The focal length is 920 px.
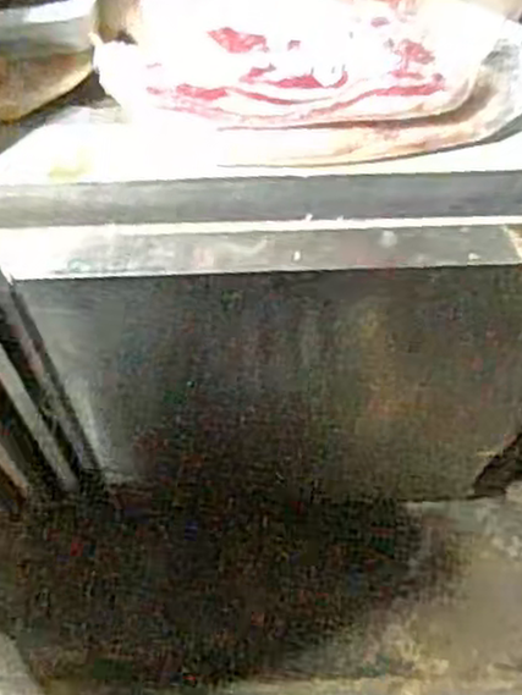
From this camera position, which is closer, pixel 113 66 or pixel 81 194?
pixel 113 66

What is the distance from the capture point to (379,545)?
1485mm

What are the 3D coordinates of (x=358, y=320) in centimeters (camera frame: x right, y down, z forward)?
(16.3, -4.6, 153.3)

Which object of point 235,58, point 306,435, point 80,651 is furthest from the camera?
point 306,435

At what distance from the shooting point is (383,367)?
5.000 ft

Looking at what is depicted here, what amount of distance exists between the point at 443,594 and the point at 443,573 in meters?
0.031

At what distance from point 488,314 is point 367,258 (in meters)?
0.775

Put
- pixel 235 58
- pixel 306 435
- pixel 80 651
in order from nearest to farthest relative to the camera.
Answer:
pixel 235 58, pixel 80 651, pixel 306 435

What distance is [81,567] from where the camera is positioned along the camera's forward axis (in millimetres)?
1425

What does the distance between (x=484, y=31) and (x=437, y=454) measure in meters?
0.905

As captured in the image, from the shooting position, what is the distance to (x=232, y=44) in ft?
2.073

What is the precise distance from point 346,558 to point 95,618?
0.405 m

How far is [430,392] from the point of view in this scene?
4.934 ft

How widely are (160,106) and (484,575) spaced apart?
102.9 centimetres

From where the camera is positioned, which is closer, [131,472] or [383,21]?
[383,21]

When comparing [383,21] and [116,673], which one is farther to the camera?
[116,673]

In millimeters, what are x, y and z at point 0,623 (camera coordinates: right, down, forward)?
(-397, 420, 1402)

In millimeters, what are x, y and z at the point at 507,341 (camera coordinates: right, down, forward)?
(390, -11, 1459)

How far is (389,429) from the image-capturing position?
1517mm

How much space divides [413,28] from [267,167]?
14.6 cm

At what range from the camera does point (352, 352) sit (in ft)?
5.040

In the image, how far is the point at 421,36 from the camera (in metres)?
0.640

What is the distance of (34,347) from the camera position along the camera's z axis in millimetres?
891
